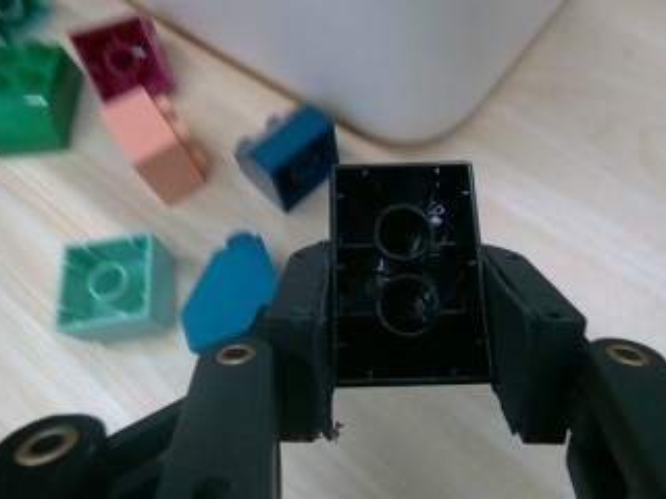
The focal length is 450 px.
The camera sees the dark blue brick at (288,156) at a depth of 16 cm.
The camera sees the mint green brick at (115,285) at a depth of 17 cm.
The camera sees point (402,248) at a depth of 10 cm.
